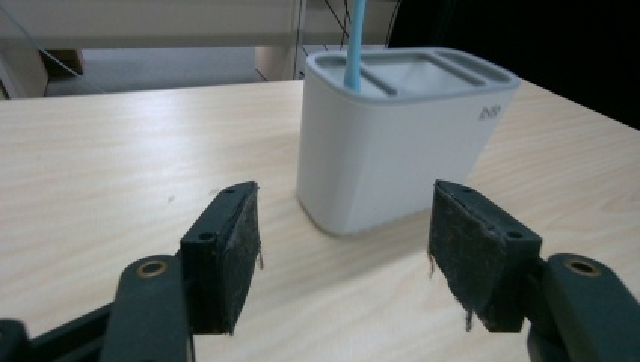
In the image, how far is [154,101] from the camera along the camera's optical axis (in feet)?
1.216

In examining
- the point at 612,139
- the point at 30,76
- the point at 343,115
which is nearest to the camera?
the point at 343,115

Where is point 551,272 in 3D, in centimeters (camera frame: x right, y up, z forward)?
(4.5, -1.8, 6.3)

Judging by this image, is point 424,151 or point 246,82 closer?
point 424,151

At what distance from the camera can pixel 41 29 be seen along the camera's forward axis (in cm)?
117.1

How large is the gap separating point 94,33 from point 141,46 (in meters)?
0.160

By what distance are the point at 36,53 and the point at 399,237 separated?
172.9cm

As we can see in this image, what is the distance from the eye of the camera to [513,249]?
0.224 feet

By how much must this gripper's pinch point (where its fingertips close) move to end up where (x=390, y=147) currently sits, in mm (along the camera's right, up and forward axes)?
(33, 28, 85)

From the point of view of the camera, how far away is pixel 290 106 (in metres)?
0.407

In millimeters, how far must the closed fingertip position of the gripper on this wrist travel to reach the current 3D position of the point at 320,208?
125

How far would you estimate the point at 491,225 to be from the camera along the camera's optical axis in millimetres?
75

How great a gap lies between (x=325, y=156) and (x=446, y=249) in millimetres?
129

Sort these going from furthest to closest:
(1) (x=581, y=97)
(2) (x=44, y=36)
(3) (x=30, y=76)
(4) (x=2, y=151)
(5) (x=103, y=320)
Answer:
(3) (x=30, y=76) → (2) (x=44, y=36) → (1) (x=581, y=97) → (4) (x=2, y=151) → (5) (x=103, y=320)

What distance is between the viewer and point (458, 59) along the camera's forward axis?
0.876 feet

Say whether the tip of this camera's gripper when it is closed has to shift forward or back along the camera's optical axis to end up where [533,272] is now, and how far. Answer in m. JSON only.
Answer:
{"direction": "back", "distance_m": 0.044}

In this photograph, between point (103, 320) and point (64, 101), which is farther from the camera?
point (64, 101)

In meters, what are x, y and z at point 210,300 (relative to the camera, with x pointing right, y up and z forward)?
(-0.024, -0.026, 0.071)

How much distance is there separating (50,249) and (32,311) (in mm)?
43

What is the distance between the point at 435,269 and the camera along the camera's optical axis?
233 mm

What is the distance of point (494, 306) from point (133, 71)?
2.309 metres

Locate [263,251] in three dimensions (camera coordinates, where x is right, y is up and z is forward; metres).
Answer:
(-0.039, -0.048, 0.226)

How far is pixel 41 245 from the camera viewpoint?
0.205 metres

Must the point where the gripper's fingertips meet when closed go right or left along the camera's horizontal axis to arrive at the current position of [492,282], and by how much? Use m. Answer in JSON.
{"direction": "right", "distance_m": 0.029}

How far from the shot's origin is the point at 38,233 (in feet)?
0.695

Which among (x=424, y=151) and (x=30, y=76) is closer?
(x=424, y=151)

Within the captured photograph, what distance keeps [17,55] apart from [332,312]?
161.8 cm
